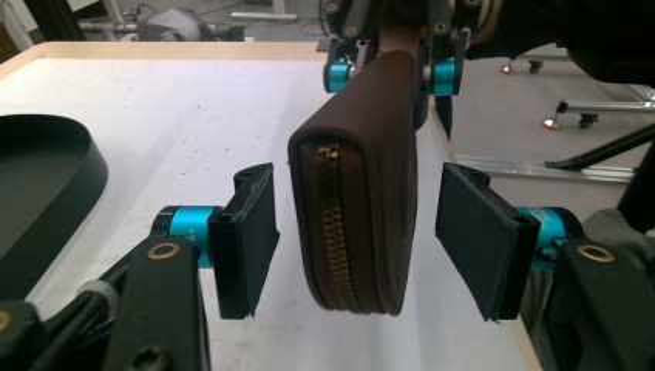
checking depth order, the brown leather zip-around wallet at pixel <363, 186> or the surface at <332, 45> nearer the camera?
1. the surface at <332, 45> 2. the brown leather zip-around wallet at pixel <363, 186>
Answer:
2. the brown leather zip-around wallet at pixel <363, 186>
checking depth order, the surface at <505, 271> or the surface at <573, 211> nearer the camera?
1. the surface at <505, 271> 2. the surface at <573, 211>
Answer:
1. the surface at <505, 271>
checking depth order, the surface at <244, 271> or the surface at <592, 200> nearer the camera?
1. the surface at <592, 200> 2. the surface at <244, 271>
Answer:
2. the surface at <244, 271>
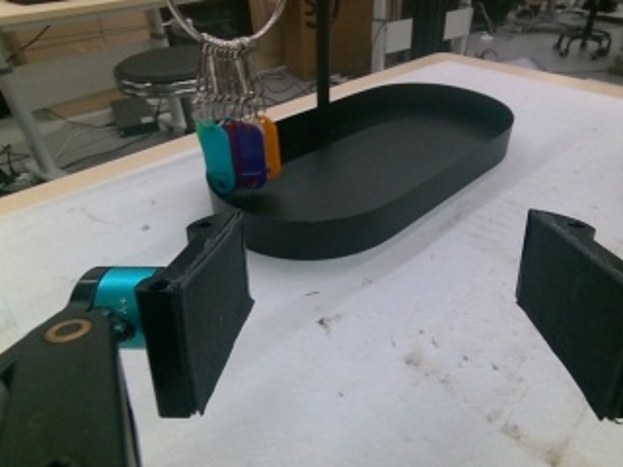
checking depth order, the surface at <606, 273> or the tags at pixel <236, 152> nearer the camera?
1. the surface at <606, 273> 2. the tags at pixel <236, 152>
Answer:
1. the surface at <606, 273>
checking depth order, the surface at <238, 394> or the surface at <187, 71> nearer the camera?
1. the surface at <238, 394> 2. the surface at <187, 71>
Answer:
1. the surface at <238, 394>
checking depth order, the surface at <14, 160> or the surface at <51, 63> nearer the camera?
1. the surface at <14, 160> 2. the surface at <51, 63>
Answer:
2. the surface at <51, 63>
